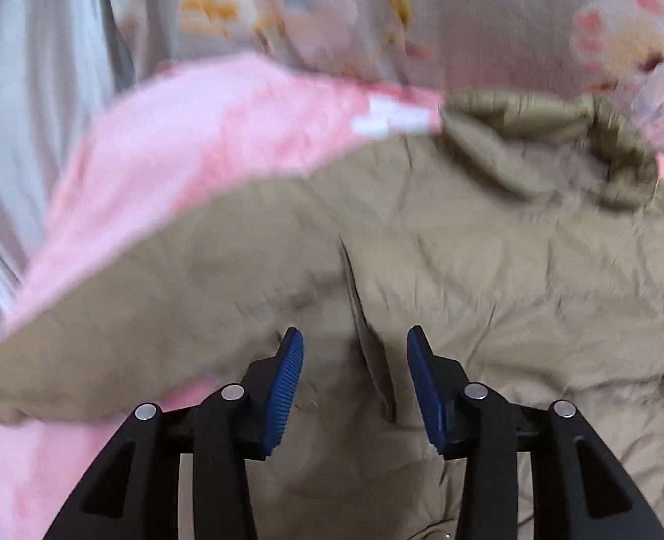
Need depth of the pink blanket at (194, 129) from the camera.
1) 31.0 centimeters 2) 67.0 centimeters 3) 144.8 centimeters 4) 14.3 centimeters
1
If you measured straight from the pink blanket at (194, 129) to the tan quilted jacket at (477, 248) with a ruler, what would you get?
1) 32.8 centimeters 2) 59.4 centimeters
1
Estimate depth: the tan quilted jacket at (477, 248).
1) 32.9 centimeters 2) 19.7 centimeters
2
How far would I have to move to get from the surface at (369, 177) to the surface at (374, 473) in a straight line?
1) 6.9 centimeters 2) 12.5 centimeters 3) 22.8 centimeters
3
